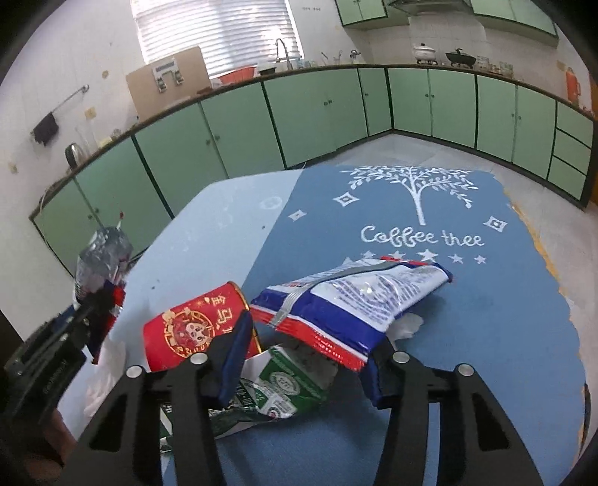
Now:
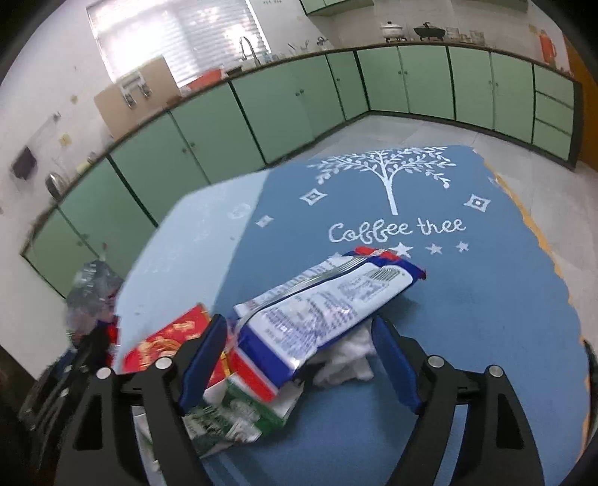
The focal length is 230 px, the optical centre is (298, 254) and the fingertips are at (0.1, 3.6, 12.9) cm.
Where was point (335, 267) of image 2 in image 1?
[371, 265]
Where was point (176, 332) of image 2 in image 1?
[205, 305]
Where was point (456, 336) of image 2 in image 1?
[472, 337]
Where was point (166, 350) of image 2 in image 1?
[192, 323]
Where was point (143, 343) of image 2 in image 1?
[167, 313]
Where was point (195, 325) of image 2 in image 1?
[226, 300]
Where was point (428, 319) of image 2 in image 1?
[447, 320]
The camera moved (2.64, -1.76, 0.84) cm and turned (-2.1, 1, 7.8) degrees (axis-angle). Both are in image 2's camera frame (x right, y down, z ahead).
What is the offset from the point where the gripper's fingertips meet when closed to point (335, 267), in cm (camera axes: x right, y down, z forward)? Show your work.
In image 1: (371, 265)
Lens distortion: too large to triangulate
Depth by eye ~ 15.7 cm
Right of the camera = (x - centre x) * depth / focal length = (335 - 298) * 15.7 / 230 = 2.5 cm
Down from the camera = (y - centre y) * depth / focal length = (267 - 254) * 15.7 / 230 = 0.9 cm
Offset = (right, down, depth) - fingertips = (2.5, 0.9, 15.7) - (0.1, 3.6, 12.9) = (2.4, -2.7, 2.8) cm
Between the fingers? no
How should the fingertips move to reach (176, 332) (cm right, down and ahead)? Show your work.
In image 1: (205, 305)
Lens distortion: too large to triangulate
Depth by eye ~ 14.9 cm
Right of the camera ~ -9.2 cm
Down from the camera ~ 5.9 cm
Offset = (right, down, depth) - fingertips = (-9.2, 5.9, 14.9) - (0.1, 3.6, 12.9) = (-9.3, 2.3, 2.0) cm
Between the fingers? no
